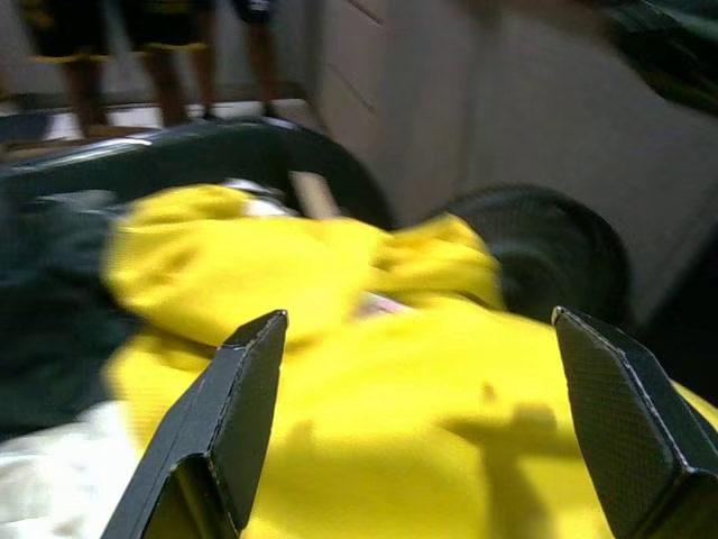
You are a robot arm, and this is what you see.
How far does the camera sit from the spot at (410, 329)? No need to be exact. 17 cm
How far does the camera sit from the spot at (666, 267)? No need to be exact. 53 cm
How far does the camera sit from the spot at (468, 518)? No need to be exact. 13 cm
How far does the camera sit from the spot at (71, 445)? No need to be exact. 17 cm
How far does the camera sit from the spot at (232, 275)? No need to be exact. 19 cm
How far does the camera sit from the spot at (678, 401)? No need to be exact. 7 cm
